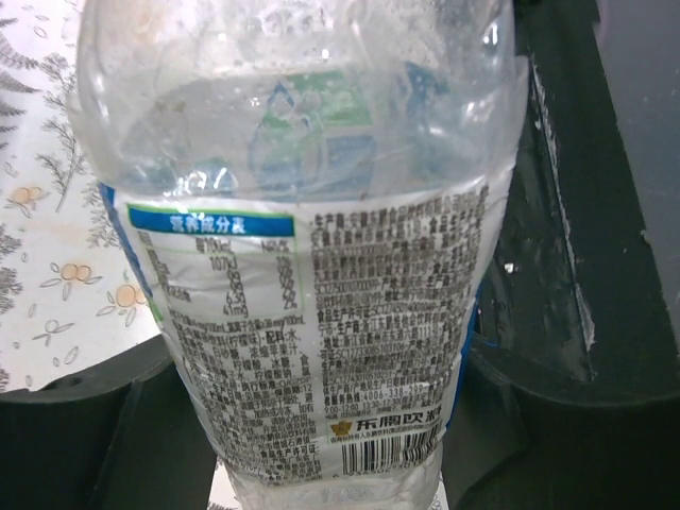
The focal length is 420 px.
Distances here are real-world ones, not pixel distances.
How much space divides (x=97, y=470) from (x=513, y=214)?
26.6 cm

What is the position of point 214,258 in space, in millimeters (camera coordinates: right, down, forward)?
(-15, 0, 54)

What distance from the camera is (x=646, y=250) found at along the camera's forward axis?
26.4 cm

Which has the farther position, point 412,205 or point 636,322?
point 636,322

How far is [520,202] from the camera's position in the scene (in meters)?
0.274

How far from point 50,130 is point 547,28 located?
368 mm

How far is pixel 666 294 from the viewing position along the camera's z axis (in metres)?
0.256

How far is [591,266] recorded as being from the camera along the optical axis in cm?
25.8

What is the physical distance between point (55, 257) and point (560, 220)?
31.2 cm

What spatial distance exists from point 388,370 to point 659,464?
0.119 ft

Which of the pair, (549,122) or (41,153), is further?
(549,122)

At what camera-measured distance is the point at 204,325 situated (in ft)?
0.205

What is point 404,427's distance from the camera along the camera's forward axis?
0.079 metres

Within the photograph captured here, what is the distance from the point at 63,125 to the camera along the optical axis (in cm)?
26.8

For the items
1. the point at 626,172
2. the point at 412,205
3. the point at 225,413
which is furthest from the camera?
the point at 626,172

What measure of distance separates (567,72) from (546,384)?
0.316m

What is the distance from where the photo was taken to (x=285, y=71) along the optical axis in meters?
0.051

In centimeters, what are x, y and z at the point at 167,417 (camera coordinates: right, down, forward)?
(-3.4, 3.3, 8.5)

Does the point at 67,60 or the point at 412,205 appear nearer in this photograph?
the point at 412,205

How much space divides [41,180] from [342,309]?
27.1 cm

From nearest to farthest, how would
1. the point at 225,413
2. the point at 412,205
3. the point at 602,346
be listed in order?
the point at 412,205 → the point at 225,413 → the point at 602,346

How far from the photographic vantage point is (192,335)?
0.212 feet

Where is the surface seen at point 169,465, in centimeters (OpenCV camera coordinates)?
(-3.4, 4.3, 8.6)
